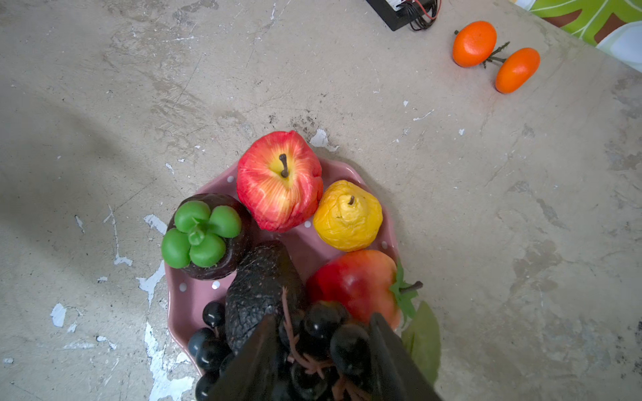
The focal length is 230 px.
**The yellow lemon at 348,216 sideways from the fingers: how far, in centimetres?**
1.9 centimetres right

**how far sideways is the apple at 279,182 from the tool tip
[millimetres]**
28 millimetres left

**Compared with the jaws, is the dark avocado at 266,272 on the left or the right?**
Left

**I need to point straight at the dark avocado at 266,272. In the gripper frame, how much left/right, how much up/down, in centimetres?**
3.9 centimetres left / 2.6 centimetres down

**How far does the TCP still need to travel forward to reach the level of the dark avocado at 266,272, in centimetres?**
5.8 centimetres

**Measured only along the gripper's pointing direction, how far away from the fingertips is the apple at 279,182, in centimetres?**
7.6 centimetres

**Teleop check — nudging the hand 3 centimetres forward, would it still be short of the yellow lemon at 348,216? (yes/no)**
Yes

